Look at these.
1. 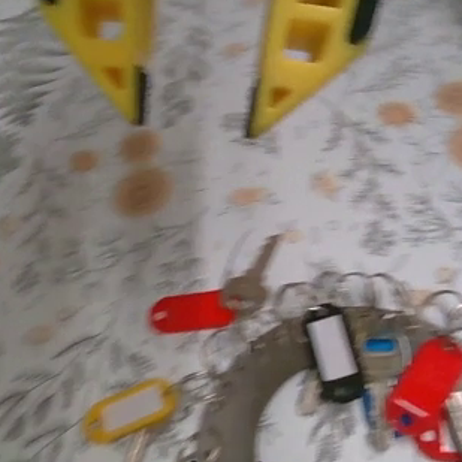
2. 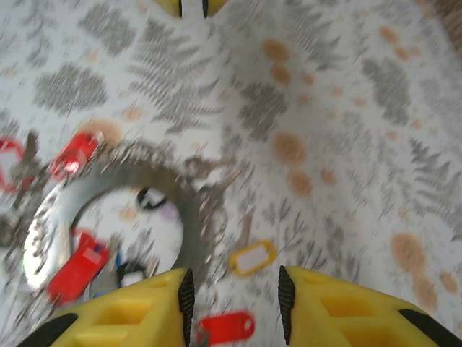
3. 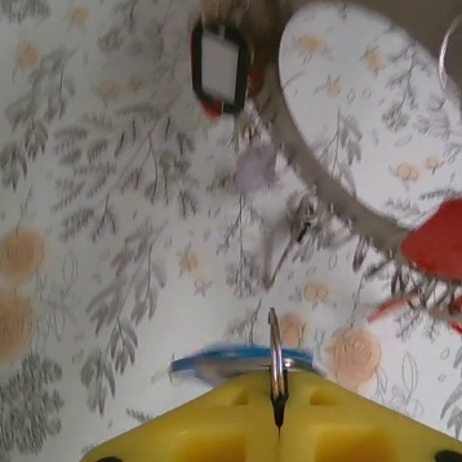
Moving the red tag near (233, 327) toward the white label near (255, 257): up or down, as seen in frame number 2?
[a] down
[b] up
b

